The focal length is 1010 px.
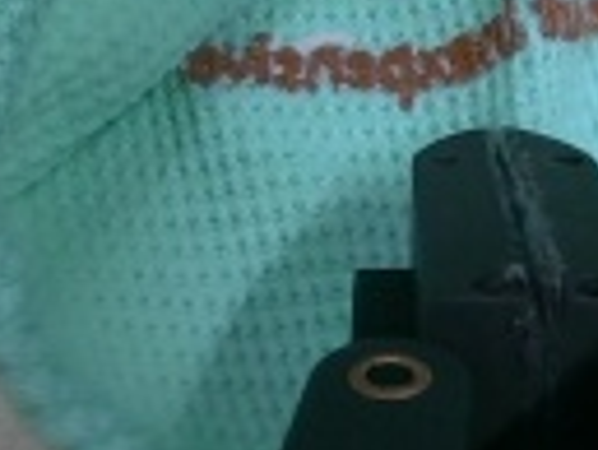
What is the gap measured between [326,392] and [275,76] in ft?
0.123

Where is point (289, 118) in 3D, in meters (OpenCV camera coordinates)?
(-0.001, -0.010, 0.097)

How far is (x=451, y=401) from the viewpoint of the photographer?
69 mm

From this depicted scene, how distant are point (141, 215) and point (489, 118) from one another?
0.113 ft

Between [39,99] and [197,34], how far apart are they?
0.62 inches

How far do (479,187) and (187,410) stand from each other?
0.033 metres

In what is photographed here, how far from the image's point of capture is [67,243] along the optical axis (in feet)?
0.312

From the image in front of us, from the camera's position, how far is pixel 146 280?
0.311 feet

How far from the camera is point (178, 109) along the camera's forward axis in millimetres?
97

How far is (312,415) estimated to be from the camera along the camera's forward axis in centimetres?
6.8

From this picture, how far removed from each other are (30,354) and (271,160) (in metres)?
0.028

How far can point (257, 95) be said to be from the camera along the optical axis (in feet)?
0.320

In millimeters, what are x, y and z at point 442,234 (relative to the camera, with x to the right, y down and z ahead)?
(12, 1, 84)

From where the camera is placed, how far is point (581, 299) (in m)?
0.074

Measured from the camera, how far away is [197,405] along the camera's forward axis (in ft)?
0.303

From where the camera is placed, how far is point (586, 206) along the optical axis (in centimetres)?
8.5

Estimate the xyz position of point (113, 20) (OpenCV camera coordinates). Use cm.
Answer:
(-1.7, -1.9, 9.6)

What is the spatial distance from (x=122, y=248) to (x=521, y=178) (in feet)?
0.122
